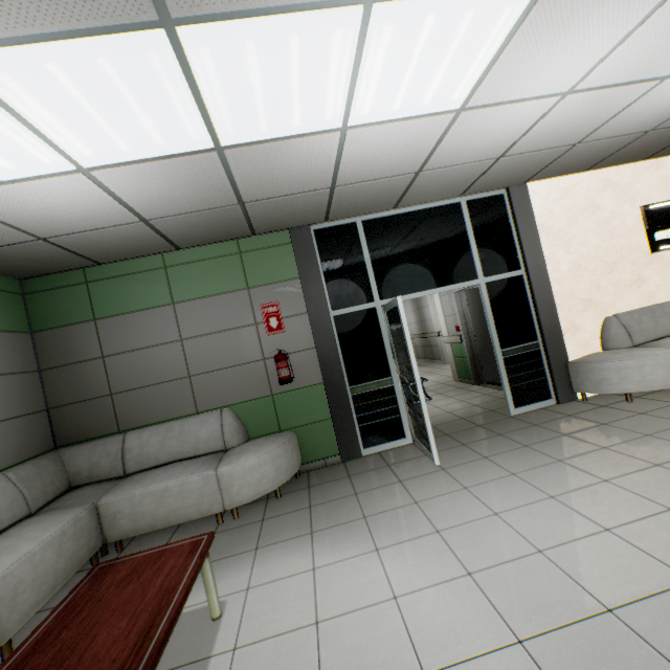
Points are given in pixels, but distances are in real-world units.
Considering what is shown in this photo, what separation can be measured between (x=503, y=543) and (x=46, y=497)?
446cm

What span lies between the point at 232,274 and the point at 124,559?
10.8 ft

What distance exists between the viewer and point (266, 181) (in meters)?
3.23

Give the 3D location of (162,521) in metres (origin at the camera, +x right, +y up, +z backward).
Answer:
(-1.79, -1.95, -3.49)

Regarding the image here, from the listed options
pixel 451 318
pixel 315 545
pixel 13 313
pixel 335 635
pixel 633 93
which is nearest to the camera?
pixel 335 635

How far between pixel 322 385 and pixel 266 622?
276 cm

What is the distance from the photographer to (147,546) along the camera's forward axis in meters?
3.46

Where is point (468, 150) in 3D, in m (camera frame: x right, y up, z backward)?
(1.41, 1.95, -3.54)

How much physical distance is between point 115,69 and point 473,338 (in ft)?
23.4

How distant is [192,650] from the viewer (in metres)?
2.04

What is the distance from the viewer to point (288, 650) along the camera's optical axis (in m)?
1.89

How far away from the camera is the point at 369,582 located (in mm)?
2270

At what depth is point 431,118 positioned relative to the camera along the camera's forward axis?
2.83 m

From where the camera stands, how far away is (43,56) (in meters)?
1.61

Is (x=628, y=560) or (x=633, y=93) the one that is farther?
(x=633, y=93)

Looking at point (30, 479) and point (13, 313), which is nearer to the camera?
point (30, 479)

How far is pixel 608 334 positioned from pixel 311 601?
17.2 feet

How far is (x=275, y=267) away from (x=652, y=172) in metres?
6.04

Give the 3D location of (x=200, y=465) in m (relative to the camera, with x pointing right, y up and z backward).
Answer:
(-1.51, -1.47, -3.77)

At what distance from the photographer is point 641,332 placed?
15.7ft

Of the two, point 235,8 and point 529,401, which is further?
point 529,401

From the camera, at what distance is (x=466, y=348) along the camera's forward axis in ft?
24.0

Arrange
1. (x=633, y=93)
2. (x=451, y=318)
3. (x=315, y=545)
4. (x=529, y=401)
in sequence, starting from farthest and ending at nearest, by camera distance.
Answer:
(x=451, y=318) > (x=529, y=401) > (x=633, y=93) > (x=315, y=545)
